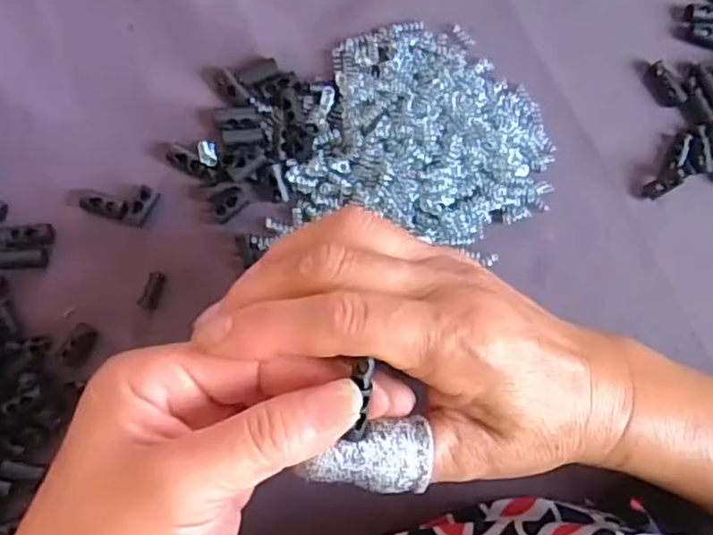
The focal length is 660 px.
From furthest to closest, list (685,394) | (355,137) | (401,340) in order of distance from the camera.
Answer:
(355,137), (685,394), (401,340)

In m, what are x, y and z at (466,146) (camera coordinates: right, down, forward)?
(0.052, -0.056, 0.304)

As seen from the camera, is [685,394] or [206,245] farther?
[206,245]

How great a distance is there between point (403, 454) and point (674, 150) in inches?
8.80

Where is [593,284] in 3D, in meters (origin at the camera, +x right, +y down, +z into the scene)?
(0.121, 0.009, 0.325)

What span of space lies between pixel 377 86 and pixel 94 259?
152mm

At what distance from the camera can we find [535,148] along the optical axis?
1.039 feet

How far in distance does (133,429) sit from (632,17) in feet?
1.001

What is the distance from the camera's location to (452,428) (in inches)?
8.46

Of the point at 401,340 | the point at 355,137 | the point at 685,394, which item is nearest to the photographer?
the point at 401,340

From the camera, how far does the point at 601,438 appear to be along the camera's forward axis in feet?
0.760

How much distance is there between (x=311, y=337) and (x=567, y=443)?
10.2 centimetres

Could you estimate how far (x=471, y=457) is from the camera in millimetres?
215

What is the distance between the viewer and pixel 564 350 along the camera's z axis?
0.229 m

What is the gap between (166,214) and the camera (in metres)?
0.314

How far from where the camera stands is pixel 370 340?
195mm

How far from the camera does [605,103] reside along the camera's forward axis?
329 millimetres

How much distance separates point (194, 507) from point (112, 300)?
15.3 cm

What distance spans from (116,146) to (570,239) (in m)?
0.221

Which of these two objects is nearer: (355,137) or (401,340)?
(401,340)

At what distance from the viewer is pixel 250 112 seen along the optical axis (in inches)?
12.29

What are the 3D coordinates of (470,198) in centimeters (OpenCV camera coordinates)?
(5.5, -3.3, 31.1)
